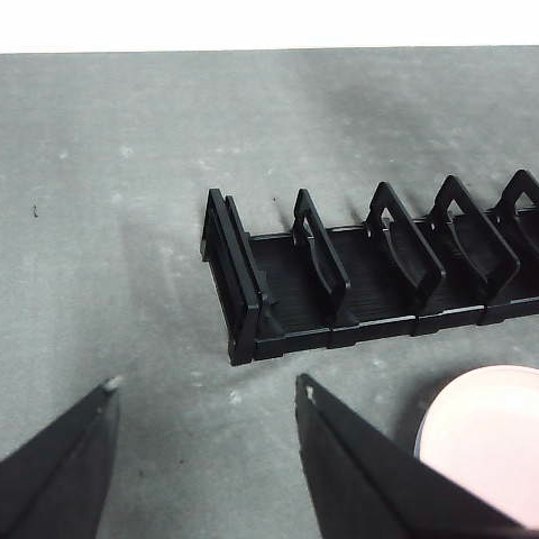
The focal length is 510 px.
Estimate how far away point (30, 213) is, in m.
0.483
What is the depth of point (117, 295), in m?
0.433
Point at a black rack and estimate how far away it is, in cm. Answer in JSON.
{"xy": [313, 285], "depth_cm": 45.0}
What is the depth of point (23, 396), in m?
0.369
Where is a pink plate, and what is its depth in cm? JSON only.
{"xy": [487, 435], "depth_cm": 38.2}
